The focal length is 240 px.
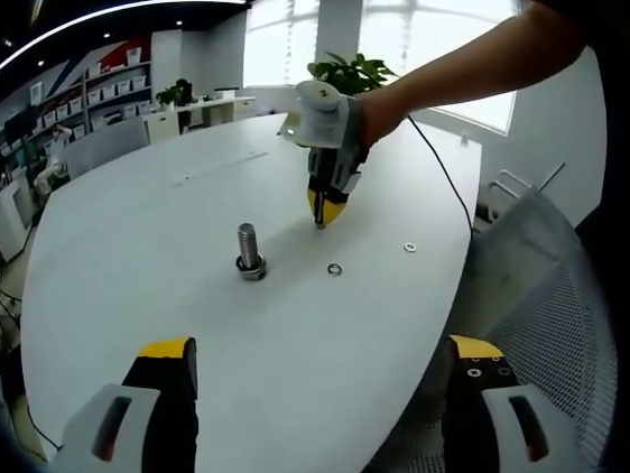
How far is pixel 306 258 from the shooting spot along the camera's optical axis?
1.012 ft

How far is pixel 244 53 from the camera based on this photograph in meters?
3.067

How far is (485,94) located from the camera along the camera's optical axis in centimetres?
21.2

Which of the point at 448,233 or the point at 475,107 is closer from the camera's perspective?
the point at 448,233

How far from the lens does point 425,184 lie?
1.827 feet

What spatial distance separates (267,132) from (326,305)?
0.834 metres

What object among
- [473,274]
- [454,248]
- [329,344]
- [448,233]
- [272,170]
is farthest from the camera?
[272,170]

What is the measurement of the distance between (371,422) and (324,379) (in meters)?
0.058

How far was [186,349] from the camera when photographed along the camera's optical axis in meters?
0.088

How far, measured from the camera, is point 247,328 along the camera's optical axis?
218 mm

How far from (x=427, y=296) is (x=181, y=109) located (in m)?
2.916

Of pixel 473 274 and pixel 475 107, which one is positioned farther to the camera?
pixel 475 107

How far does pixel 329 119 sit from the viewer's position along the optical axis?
0.712 feet

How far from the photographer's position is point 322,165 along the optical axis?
32.4cm

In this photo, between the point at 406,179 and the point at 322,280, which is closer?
the point at 322,280

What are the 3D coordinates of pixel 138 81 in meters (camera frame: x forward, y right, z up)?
(2.727, -3.232, 2.871)

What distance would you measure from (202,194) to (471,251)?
52.3 cm

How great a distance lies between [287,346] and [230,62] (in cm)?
477.0

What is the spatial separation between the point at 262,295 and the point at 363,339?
4.68 inches

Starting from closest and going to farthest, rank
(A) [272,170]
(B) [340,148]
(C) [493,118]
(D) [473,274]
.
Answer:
(B) [340,148]
(D) [473,274]
(A) [272,170]
(C) [493,118]

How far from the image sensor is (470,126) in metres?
1.746

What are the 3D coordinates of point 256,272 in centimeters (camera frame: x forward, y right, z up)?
(26.6, -6.8, -4.2)

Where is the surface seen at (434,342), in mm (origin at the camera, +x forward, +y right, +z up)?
(212, 128, -113)
